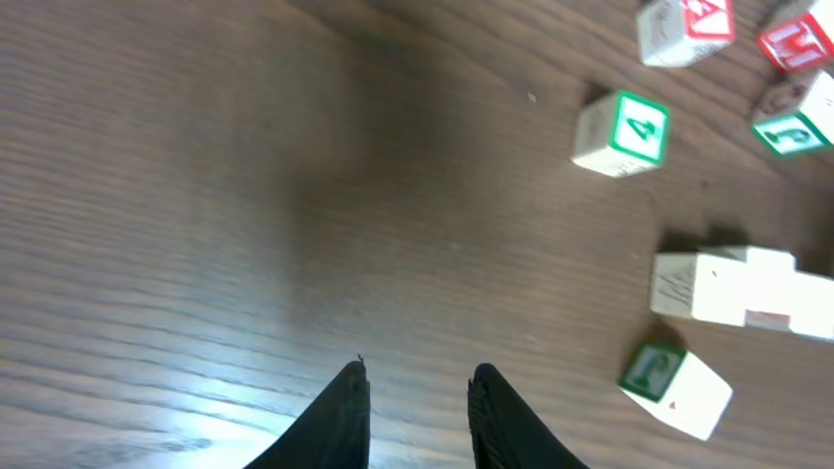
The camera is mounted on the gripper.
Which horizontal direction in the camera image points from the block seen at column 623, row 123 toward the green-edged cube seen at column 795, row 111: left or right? Right.
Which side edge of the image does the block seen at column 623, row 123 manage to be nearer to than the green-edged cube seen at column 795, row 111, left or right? Left.
